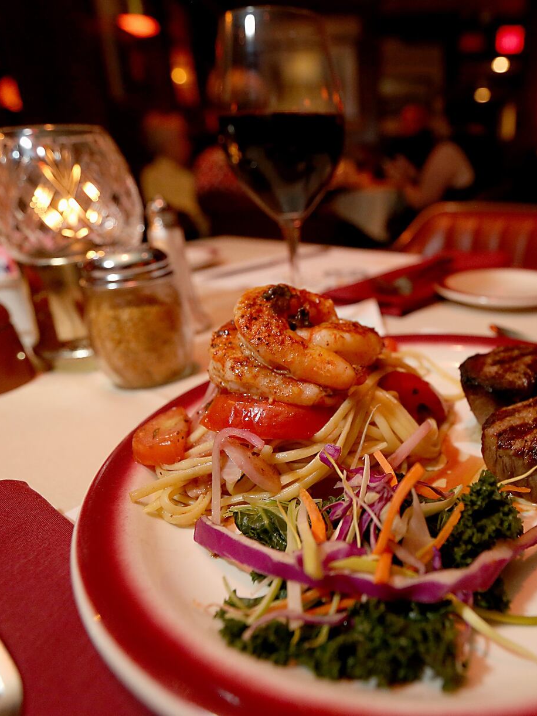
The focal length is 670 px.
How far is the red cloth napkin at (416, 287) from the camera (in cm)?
67.1
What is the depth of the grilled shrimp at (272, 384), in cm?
36.7
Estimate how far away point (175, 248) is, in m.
0.563
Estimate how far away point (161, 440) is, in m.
0.376
